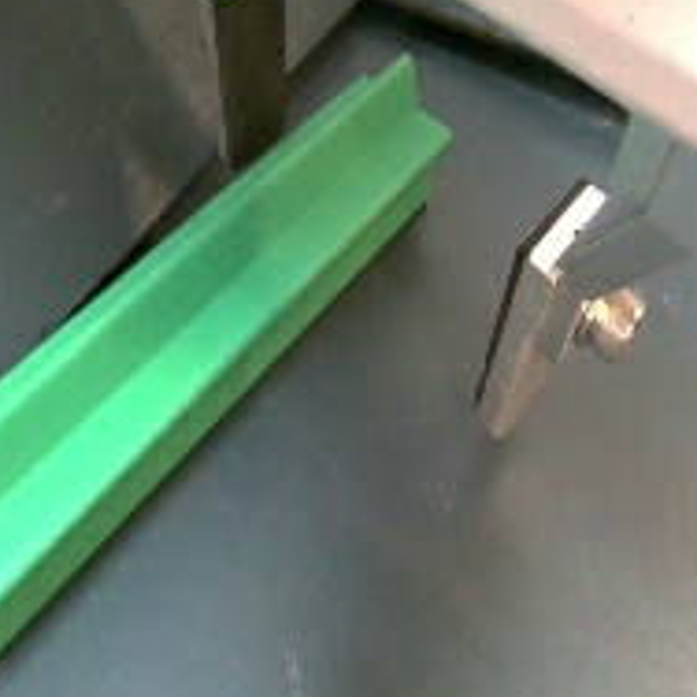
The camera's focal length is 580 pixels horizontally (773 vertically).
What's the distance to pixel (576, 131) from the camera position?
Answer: It's about 0.204 m away.
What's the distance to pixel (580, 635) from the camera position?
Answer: It's about 0.120 m away.
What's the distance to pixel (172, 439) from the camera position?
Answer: It's about 0.129 m away.
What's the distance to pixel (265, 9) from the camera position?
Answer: It's about 0.146 m away.
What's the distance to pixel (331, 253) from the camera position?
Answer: It's about 0.143 m away.
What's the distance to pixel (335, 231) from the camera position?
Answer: It's about 0.147 m away.
